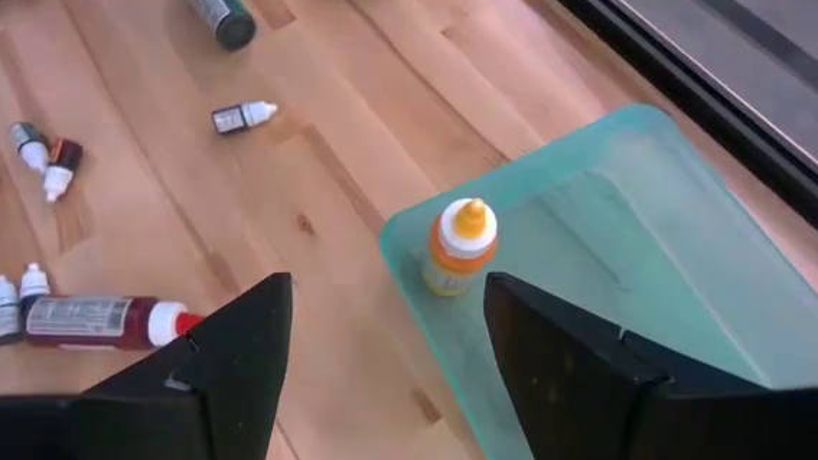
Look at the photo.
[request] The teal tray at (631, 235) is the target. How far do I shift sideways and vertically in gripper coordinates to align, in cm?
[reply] The in-plane displacement from the gripper axis to the teal tray at (631, 235) amounts to 17.7 centimeters to the right and 6.6 centimeters down.
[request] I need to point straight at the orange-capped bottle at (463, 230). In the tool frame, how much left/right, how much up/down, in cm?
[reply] To line the gripper up with the orange-capped bottle at (463, 230) in its own frame, it should move 4.0 centimeters to the right and 2.7 centimeters down.
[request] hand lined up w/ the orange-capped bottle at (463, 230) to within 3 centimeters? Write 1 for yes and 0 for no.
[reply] 0
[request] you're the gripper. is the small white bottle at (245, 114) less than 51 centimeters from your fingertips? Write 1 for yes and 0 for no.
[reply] 1
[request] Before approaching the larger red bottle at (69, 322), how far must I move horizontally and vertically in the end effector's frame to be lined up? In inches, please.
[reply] Aligning the claw with the larger red bottle at (69, 322) in the end effector's frame takes 7.5 inches to the left and 4.2 inches down.
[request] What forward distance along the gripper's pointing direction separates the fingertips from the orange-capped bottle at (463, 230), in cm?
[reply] 11.1 centimeters forward.
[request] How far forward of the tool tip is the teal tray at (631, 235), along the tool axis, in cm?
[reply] About 19.9 centimeters, forward only.
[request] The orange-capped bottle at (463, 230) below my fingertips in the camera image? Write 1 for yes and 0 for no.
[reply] 0.
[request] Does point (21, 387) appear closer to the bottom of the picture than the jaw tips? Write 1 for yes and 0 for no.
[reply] 1.
